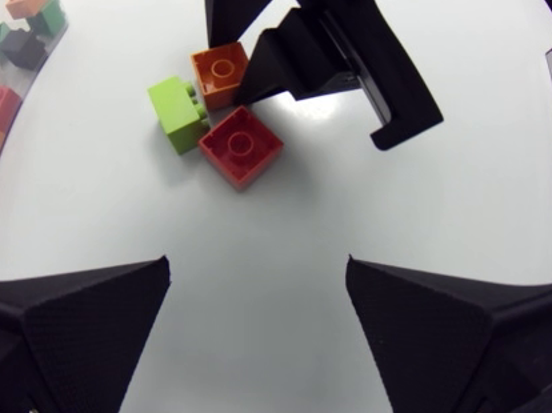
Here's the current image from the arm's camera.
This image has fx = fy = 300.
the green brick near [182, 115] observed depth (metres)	0.15
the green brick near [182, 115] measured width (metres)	0.02
